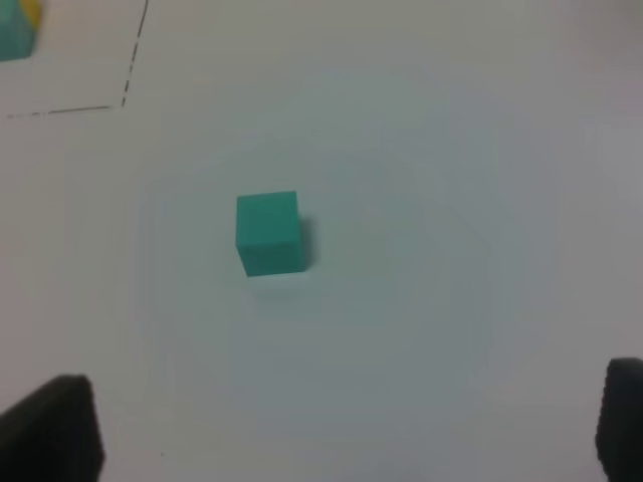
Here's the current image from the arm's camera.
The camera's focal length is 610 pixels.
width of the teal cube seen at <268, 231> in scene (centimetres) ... 4.1
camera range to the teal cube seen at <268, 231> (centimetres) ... 39.0
